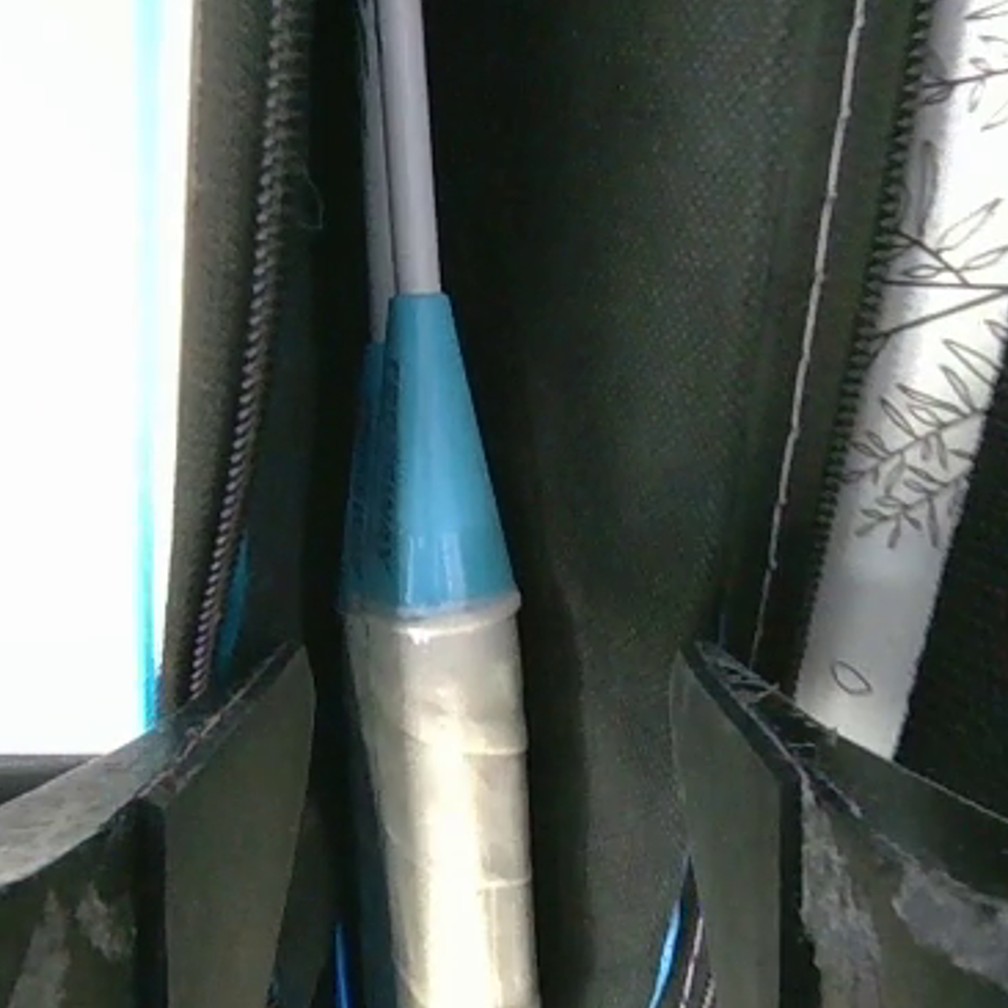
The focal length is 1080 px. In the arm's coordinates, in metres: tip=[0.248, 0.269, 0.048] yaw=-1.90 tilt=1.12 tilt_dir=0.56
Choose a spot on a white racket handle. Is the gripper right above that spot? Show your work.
White racket handle: pixel (444, 830)
Going straight down, the gripper lands at: (482, 678)
Gap right in the picture ≈ 0.002 m
Gap up in the picture ≈ -0.021 m
Picture right, in the arm's axes = (cos(yaw), sin(yaw)) = (cos(-1.90), sin(-1.90)) = (-0.323, -0.946)
Picture up, in the arm's axes = (-sin(yaw), cos(yaw)) = (0.946, -0.323)
Move = gap right · picture right + gap up · picture up = 0.002 · (-0.323, -0.946) + (-0.021) · (0.946, -0.323) = (-0.021, 0.005) m
New position = tip + move = (0.248, 0.269) + (-0.021, 0.005) = (0.227, 0.274) m
Length of the move = √((-0.021)² + 0.005²) = 0.022 m
Lined up (within 0.02 m)? 0.022 ≥ 0.02, so no
